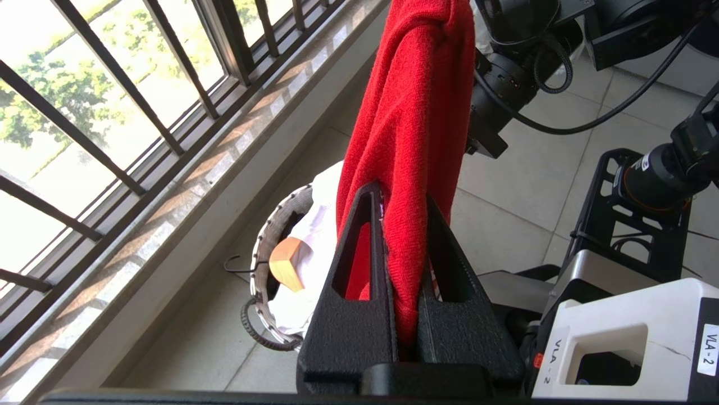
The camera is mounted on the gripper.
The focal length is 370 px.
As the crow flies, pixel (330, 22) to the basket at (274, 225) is 75.5cm.
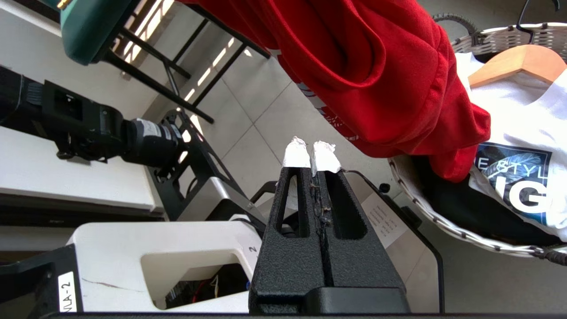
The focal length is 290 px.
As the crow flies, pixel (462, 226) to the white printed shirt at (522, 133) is 16.9cm.
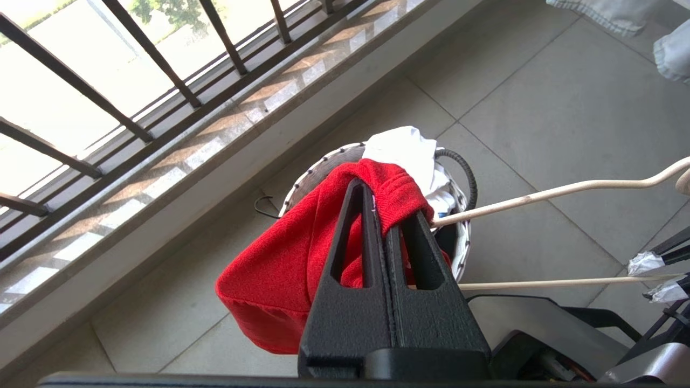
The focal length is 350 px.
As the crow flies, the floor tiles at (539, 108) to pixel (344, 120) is 62.6cm.
